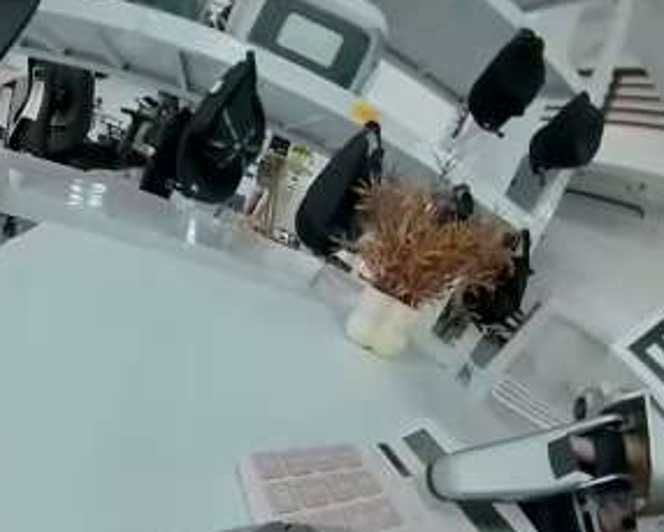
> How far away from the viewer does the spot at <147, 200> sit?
Approximately 0.933 m.
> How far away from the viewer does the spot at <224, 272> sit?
Approximately 0.523 m.
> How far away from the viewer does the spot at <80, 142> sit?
Approximately 1.190 m.
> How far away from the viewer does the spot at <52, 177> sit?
Approximately 0.751 m.
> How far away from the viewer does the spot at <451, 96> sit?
Approximately 1.377 m.
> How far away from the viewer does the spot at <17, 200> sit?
Approximately 0.525 m.
